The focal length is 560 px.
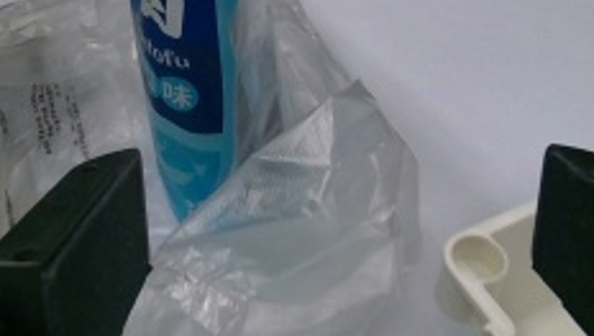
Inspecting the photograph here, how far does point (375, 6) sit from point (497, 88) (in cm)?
11.9

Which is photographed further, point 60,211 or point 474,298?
point 474,298

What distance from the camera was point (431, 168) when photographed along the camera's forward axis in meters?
0.302

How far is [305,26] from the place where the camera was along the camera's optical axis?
26.3cm

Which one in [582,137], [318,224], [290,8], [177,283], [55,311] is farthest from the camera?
[582,137]

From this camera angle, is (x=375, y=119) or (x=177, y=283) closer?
(x=177, y=283)

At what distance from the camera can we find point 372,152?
0.551 feet

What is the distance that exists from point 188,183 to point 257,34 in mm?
80

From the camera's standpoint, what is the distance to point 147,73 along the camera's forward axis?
0.201 m

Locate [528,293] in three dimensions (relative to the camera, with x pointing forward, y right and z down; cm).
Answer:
(22.1, 9.1, 4.9)

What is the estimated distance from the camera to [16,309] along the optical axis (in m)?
0.064

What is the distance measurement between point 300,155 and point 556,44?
0.275m

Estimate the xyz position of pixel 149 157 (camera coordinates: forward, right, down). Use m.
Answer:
(0.308, -0.081, -0.006)

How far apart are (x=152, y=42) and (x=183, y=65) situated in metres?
0.013

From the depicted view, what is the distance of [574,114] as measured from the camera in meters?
0.330

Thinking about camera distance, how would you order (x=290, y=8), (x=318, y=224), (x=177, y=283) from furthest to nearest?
(x=290, y=8)
(x=318, y=224)
(x=177, y=283)

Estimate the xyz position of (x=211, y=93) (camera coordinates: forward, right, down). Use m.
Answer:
(0.190, -0.029, -0.026)

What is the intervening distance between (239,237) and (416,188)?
0.059 m

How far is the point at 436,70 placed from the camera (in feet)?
1.181

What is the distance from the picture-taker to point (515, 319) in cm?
23.3

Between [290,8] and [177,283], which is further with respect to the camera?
[290,8]

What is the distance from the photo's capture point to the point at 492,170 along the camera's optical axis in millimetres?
301

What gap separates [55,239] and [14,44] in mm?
299
